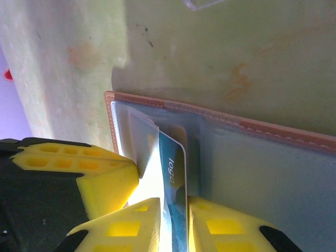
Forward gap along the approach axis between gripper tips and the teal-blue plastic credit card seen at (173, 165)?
Approx. 0.6 cm
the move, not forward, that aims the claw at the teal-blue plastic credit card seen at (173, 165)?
Right: 0.0 cm / up: 1.8 cm
